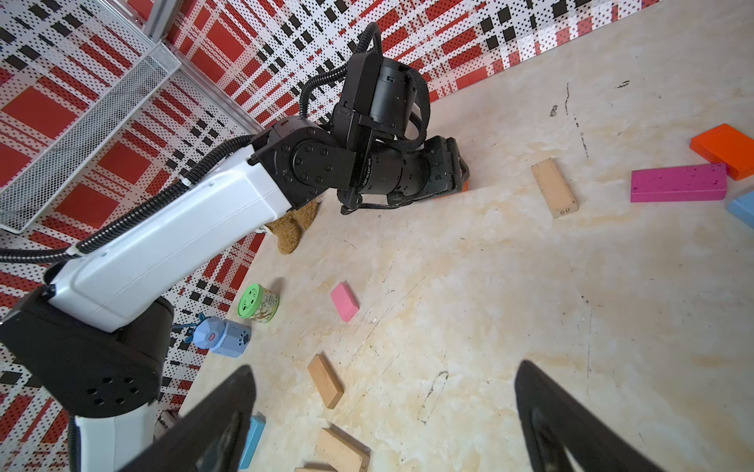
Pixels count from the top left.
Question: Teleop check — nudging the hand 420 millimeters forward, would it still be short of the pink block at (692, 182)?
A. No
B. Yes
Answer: A. No

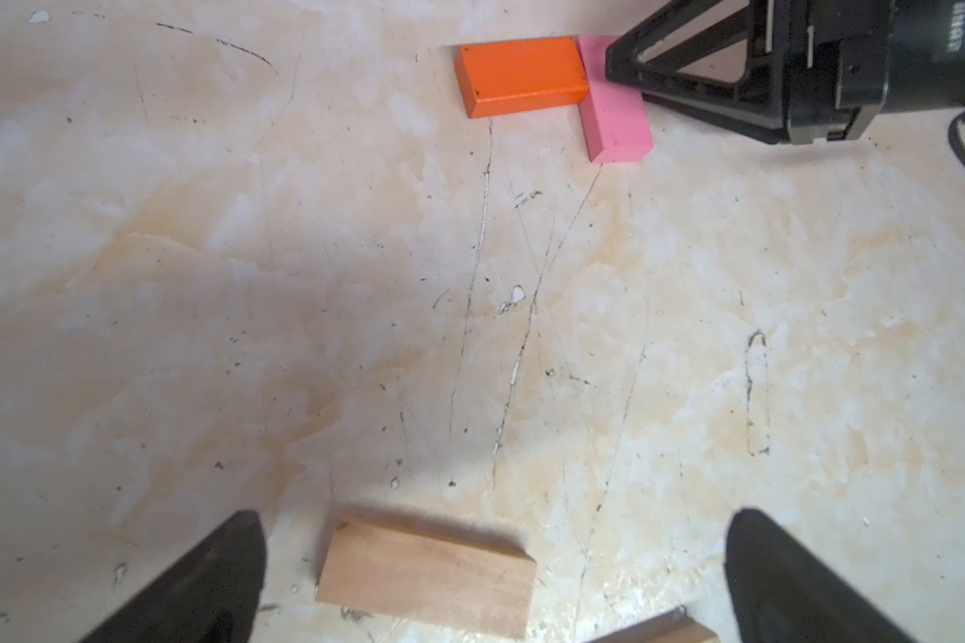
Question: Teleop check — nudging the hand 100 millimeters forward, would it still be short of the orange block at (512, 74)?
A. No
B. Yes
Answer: B. Yes

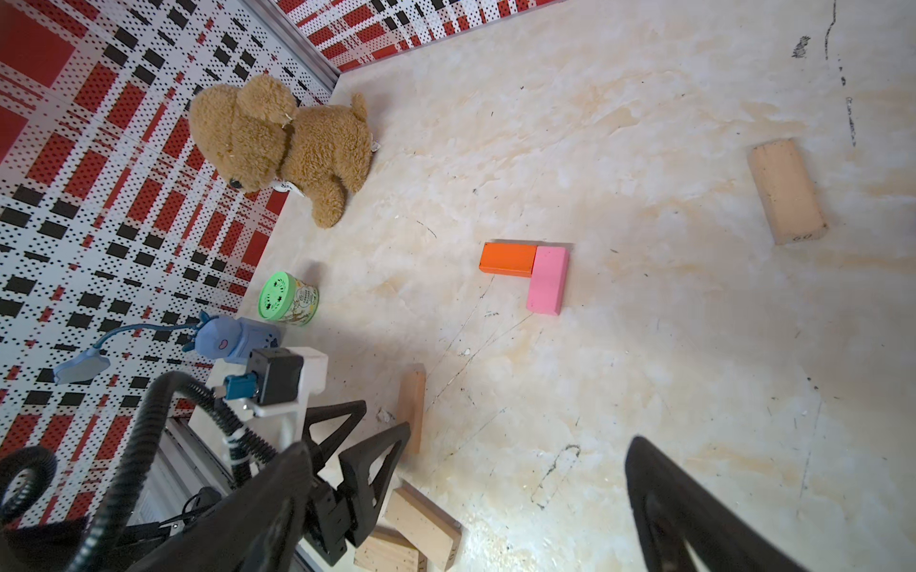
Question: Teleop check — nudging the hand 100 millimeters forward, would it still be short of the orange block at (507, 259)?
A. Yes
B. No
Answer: A. Yes

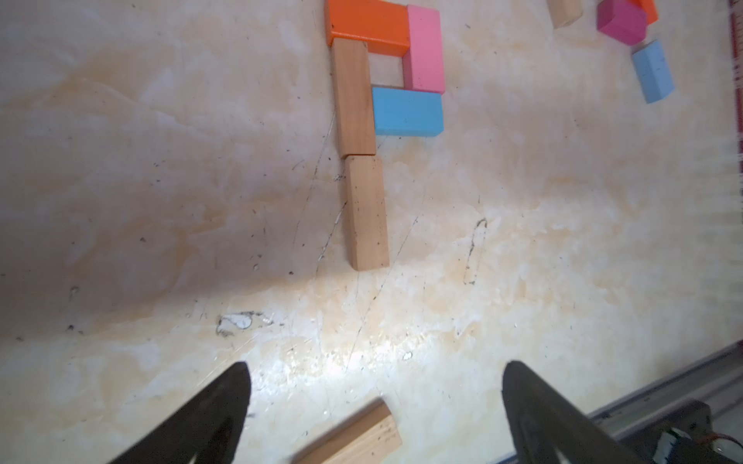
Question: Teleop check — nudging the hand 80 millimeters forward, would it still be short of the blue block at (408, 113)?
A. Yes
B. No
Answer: A. Yes

